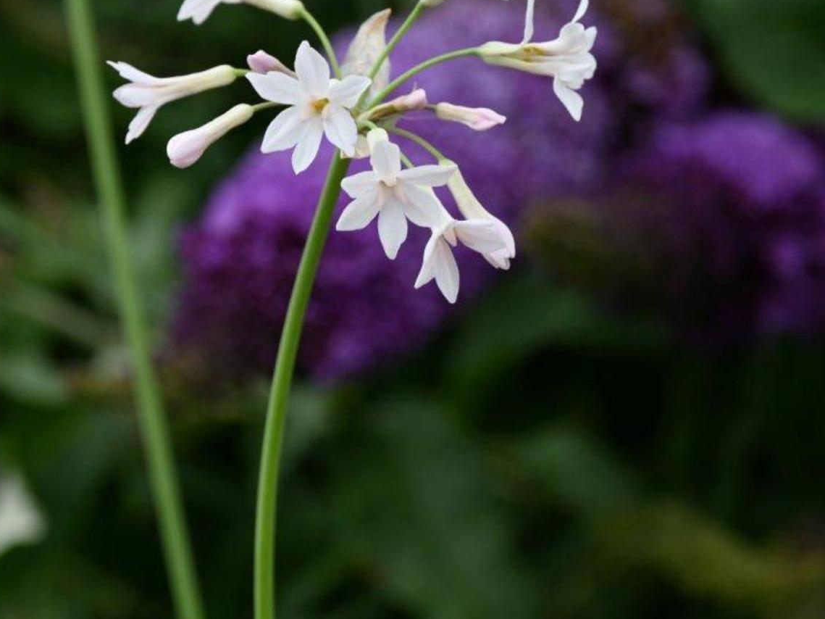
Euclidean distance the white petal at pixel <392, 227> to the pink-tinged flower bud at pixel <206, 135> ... 4.3 cm
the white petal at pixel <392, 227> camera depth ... 40.2 cm
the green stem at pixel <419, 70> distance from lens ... 40.4 cm
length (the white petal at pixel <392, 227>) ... 1.1 cm
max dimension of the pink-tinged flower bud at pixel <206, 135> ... 1.7 cm
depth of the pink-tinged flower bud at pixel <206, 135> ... 42.6 cm
